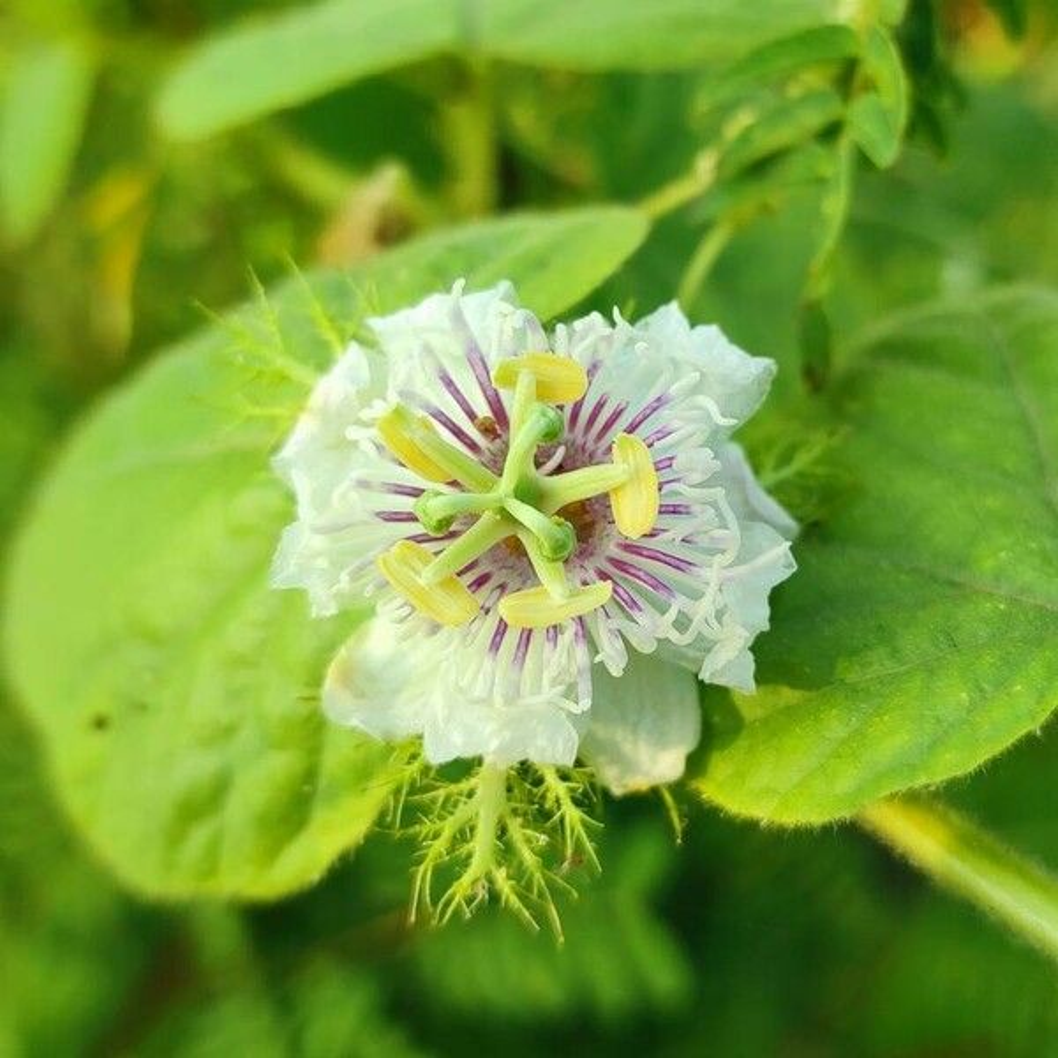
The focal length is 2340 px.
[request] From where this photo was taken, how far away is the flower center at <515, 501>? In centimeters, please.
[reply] Depth: 17.6 cm.
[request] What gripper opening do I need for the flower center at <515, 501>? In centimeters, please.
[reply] Best guess: 2.1 cm.
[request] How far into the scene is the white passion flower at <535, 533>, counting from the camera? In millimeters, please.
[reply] Its depth is about 175 mm.
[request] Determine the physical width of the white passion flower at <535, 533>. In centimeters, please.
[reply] My estimate is 3.9 cm.
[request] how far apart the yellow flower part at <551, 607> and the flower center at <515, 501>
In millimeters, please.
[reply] About 8 mm.
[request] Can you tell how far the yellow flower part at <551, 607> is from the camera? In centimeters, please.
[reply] The yellow flower part at <551, 607> sits about 17.5 cm away.
